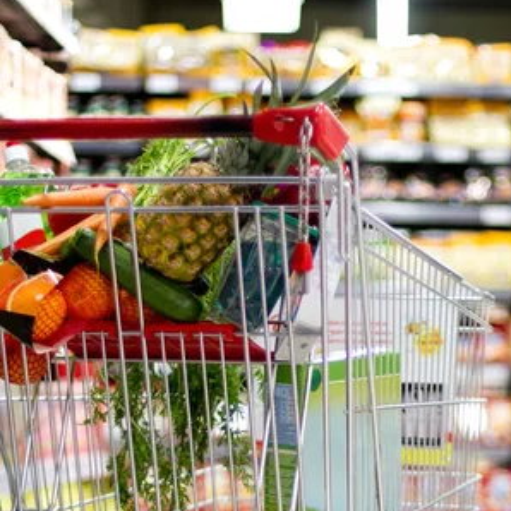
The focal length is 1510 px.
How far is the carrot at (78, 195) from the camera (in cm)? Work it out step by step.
Edge pixels: (28, 197), (131, 196)
True span ≈ 14.6 cm
Span in pixels = √((131 − 28)² + (197 − 196)²) = 103 px
Depth = focal length × true span / span in pixels = 1510 × 14.6 / 103 = 214.0 cm
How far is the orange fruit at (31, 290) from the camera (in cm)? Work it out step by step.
Edge pixels: (49, 270), (17, 313)
True span ≈ 7.3 cm
Span in pixels = √((49 − 17)² + (313 − 270)²) = 54 px
Depth = focal length × true span / span in pixels = 1510 × 7.3 / 54 = 204.1 cm
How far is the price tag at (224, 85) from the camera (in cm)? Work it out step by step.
Edge pixels: (209, 83), (242, 87)
True span ≈ 15.4 cm
Span in pixels = √((242 − 209)² + (87 − 83)²) = 33 px
Depth = focal length × true span / span in pixels = 1510 × 15.4 / 33 = 704.7 cm
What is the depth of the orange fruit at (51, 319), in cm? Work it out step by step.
Edge pixels: (60, 289), (35, 344)
True span ≈ 8.1 cm
Span in pixels = √((60 − 35)² + (344 − 289)²) = 60 px
Depth = focal length × true span / span in pixels = 1510 × 8.1 / 60 = 203.8 cm
